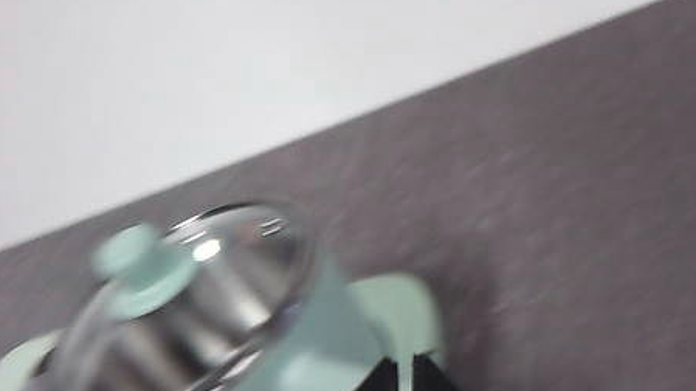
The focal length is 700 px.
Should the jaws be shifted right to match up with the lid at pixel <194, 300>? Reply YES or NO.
NO

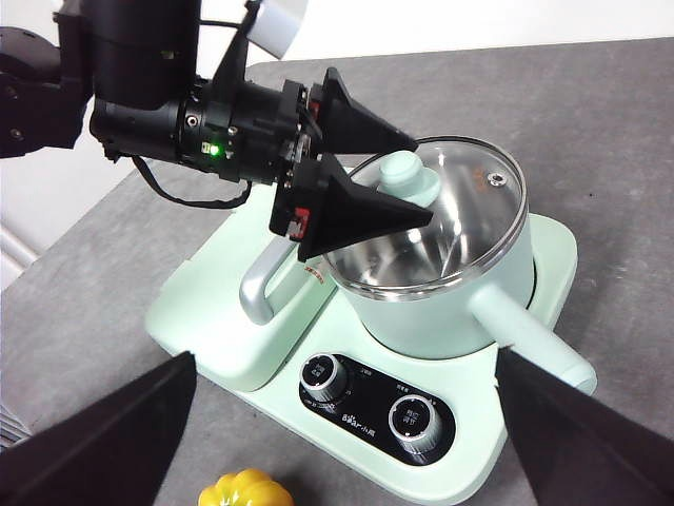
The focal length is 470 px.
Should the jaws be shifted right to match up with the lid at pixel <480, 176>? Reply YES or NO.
YES

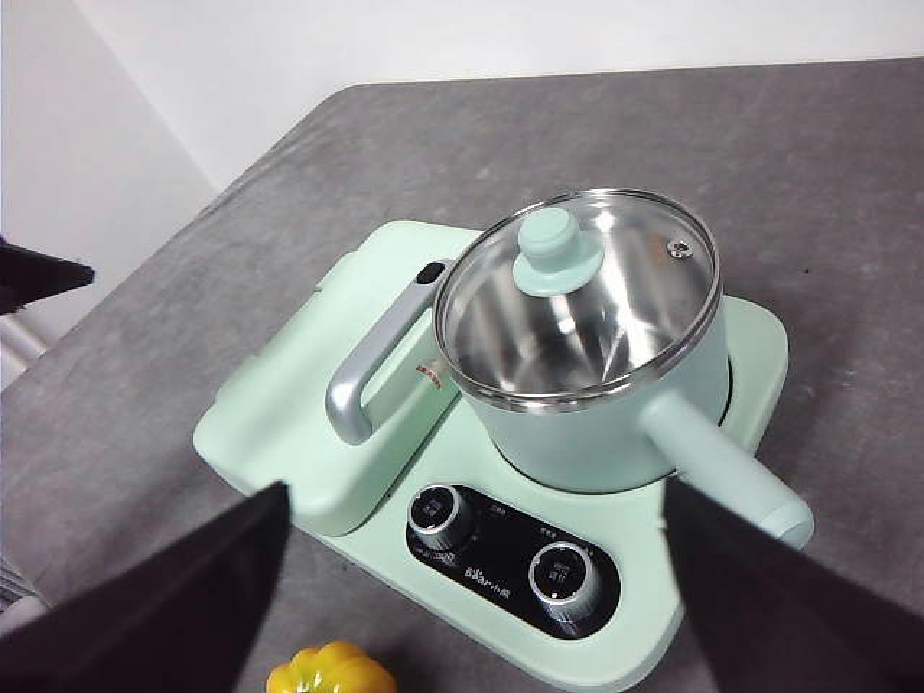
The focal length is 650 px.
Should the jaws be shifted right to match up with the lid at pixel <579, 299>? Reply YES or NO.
YES

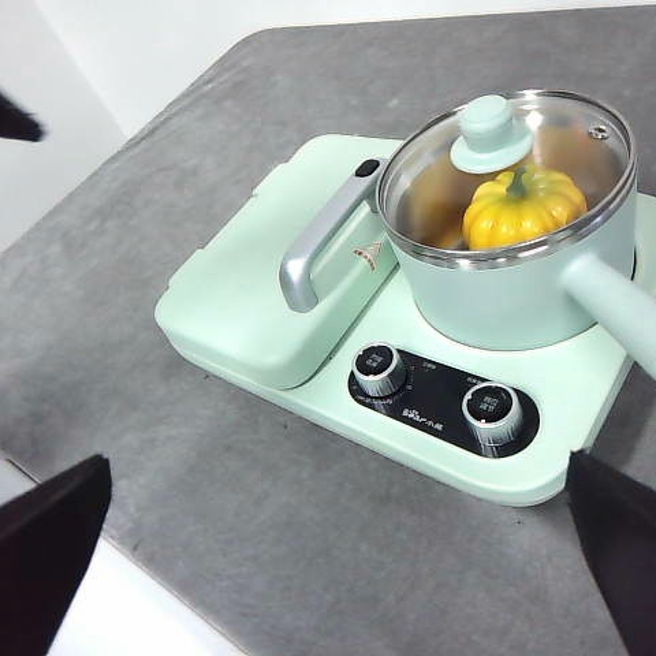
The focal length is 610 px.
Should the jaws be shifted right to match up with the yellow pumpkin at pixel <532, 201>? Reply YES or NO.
YES

